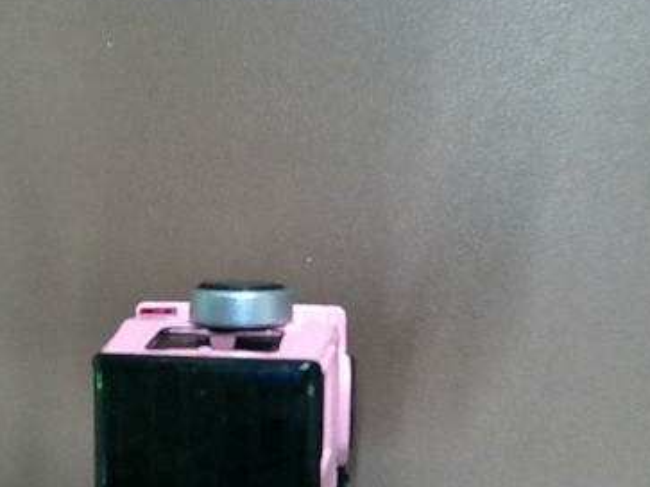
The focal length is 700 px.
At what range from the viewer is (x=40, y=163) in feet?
0.566

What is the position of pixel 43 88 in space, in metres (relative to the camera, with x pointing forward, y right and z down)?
(0.172, -0.071, -0.039)

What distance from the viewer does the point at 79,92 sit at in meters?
0.172

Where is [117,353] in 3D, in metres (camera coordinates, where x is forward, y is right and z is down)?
(0.122, -0.038, 0.020)

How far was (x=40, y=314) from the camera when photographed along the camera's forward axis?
173mm

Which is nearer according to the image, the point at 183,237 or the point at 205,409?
the point at 205,409

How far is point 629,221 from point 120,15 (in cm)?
13.1

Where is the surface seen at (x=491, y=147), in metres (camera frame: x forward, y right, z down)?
(0.166, 0.039, -0.022)

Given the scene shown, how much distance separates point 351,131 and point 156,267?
0.058 m

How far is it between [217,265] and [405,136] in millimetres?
55

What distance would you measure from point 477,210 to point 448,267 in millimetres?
15

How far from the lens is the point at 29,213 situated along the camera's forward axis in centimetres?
17.3

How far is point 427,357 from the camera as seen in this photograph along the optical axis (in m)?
0.168

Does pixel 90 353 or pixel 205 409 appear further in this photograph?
pixel 90 353

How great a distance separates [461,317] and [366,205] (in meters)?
0.035

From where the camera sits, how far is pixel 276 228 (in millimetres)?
169

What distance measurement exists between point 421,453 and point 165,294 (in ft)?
0.244

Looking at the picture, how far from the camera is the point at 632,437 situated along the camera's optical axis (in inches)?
6.51

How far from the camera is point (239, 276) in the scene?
17.0cm

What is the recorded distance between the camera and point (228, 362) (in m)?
0.120
